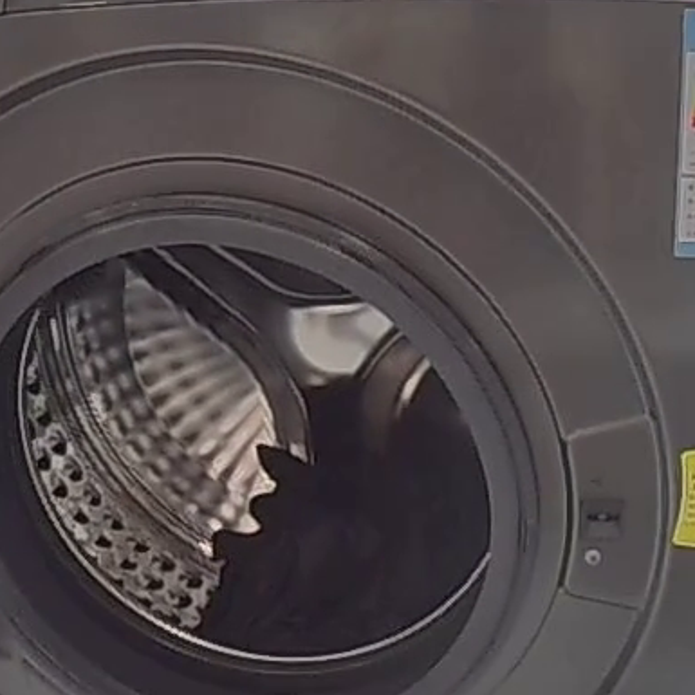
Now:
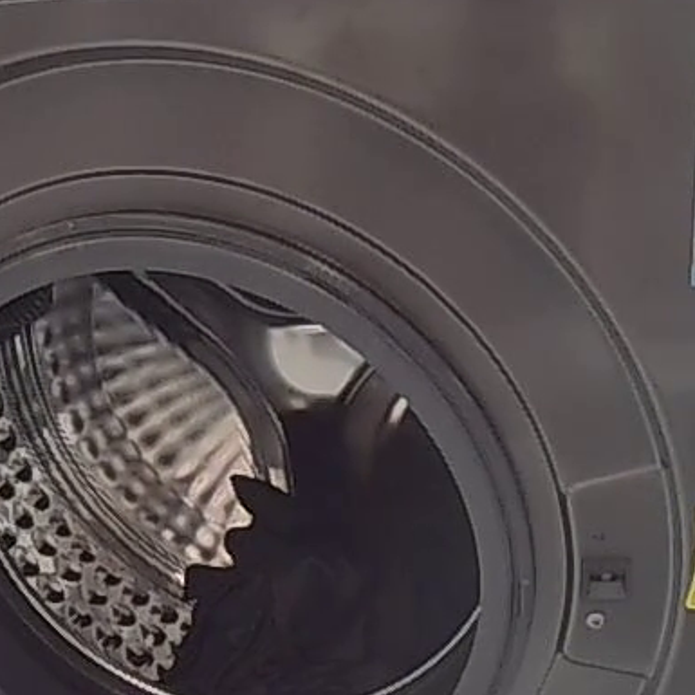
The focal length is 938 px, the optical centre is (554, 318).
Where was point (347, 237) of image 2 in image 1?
[374, 213]
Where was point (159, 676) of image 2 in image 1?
[191, 626]
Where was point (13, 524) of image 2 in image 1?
[52, 492]
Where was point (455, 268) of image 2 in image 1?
[471, 242]
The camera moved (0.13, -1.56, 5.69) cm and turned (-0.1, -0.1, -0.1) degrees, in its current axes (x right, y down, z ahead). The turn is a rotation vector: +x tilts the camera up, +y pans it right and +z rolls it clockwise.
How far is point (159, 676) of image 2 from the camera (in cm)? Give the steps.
Same point in image 1: (191, 626)
Lens distortion: too large to triangulate
Estimated depth ≈ 52.5 cm
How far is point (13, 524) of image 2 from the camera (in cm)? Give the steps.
Same point in image 1: (52, 492)
Lens distortion: too large to triangulate
Estimated depth ≈ 49.7 cm
